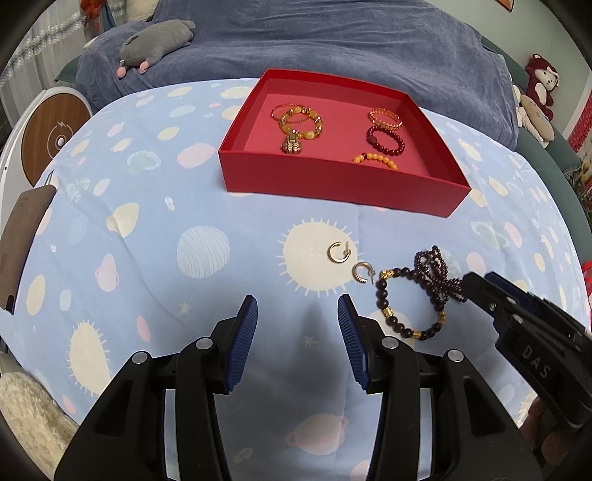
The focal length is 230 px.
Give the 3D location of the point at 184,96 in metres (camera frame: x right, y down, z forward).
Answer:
(-0.212, -0.273, 0.332)

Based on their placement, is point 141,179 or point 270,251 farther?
point 141,179

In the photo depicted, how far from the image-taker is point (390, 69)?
0.683m

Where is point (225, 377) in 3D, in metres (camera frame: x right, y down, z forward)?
(-0.024, 0.046, 0.064)

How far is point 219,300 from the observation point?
15.6 centimetres

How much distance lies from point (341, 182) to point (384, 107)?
259mm

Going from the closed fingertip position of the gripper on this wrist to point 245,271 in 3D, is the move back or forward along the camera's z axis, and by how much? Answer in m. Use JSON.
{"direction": "forward", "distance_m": 0.040}

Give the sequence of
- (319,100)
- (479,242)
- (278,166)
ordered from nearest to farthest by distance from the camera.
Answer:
(278,166) < (479,242) < (319,100)

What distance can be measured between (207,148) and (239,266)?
0.163 m

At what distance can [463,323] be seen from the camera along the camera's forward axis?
0.157m

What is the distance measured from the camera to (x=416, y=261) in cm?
18.5

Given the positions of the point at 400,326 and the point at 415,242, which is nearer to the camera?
the point at 400,326

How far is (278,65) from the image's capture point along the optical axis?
64.9 centimetres

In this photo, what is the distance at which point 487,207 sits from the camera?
0.241m

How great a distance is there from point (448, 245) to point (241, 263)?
0.204 metres

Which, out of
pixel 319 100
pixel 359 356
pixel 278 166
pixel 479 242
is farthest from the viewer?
pixel 319 100

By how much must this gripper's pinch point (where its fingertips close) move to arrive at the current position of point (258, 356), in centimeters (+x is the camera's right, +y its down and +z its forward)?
(-2.5, 4.4, 0.9)

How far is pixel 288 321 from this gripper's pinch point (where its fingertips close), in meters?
0.033

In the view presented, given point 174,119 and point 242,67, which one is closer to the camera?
point 174,119

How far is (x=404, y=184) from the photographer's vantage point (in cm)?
18.3

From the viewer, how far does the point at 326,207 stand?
209 millimetres

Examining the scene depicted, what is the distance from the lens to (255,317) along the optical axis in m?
0.118

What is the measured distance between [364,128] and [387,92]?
0.106 m

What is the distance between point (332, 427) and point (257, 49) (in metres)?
1.091

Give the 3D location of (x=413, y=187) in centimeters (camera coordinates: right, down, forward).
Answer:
(10.7, -4.9, 18.5)

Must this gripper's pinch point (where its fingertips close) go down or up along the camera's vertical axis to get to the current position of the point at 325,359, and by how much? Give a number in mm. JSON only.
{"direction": "down", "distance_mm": 48}

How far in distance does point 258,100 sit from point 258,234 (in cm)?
21.2
